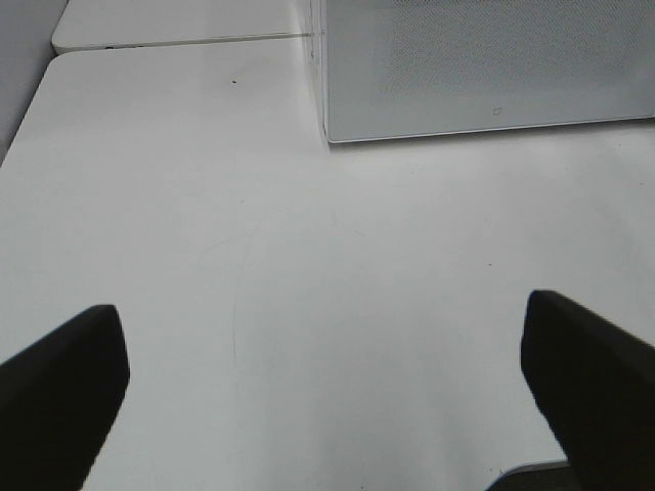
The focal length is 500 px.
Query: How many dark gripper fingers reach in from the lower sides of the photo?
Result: Two.
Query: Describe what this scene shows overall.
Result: A mostly bare white surface with a few faint scratches and dark specks fills the view. A grey panel with a fine dotted texture stands at the top right, and a white edge runs along the top left. Two dark gripper fingers reach in from the lower left and lower right.
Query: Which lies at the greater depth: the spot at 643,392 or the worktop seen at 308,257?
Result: The worktop seen at 308,257.
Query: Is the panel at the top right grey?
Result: Yes, it's grey.
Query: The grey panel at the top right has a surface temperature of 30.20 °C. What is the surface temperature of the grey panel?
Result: 30.20 °C
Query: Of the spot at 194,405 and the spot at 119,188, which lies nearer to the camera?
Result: The spot at 194,405.
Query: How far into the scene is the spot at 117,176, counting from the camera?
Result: ~0.524 m.
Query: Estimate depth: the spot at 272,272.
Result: ~0.436 m.
